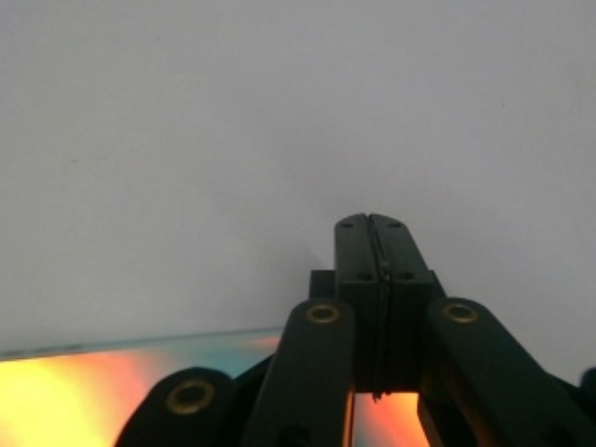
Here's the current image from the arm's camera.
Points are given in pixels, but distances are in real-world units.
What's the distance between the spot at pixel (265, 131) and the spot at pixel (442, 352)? Just about 10.4 cm.
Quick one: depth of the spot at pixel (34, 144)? I'd say 13.9 cm.
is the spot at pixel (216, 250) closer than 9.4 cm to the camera no
